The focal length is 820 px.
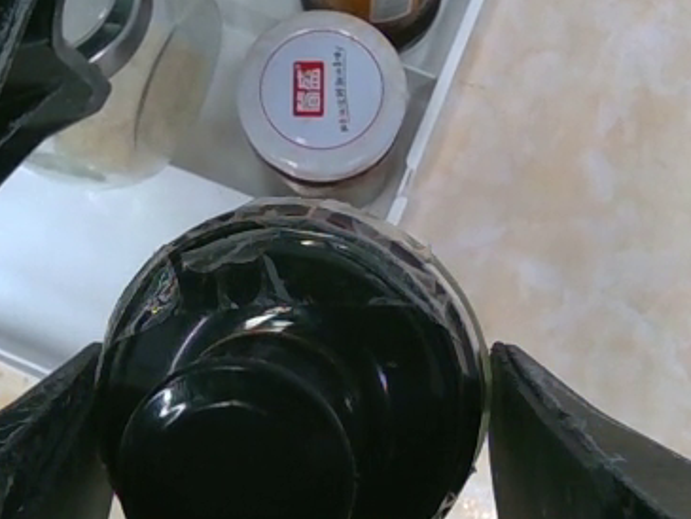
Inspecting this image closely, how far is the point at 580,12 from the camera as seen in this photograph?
0.402 m

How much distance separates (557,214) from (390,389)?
29.3 cm

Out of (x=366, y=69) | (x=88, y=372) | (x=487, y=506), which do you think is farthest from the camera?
(x=487, y=506)

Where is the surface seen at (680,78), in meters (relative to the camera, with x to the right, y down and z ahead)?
(0.163, -0.088, 0.398)

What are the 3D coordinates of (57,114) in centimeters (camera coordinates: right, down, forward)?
(-8.4, -4.2, 23.8)

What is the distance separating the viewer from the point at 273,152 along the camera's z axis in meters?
0.292

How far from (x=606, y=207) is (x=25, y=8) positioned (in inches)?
11.69

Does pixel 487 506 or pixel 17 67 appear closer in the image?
pixel 17 67

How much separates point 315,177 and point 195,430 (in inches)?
7.98

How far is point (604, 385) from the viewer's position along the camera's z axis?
38.0cm

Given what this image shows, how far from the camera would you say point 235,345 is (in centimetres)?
10.8

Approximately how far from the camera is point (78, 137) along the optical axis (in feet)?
0.928

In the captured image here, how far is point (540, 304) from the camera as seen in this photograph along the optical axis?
38.5cm

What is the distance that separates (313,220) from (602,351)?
29.1cm

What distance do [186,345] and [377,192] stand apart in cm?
24.8

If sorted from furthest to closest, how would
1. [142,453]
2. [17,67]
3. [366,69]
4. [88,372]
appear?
[366,69], [17,67], [88,372], [142,453]

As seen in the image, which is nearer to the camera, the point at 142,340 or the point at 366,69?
the point at 142,340

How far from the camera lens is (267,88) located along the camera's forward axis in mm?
294

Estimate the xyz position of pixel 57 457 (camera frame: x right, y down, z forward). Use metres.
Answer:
(-0.036, 0.025, 0.102)

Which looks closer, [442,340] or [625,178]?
[442,340]

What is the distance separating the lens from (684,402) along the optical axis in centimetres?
37.9

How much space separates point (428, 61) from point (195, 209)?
132 millimetres

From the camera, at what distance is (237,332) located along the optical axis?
113 mm
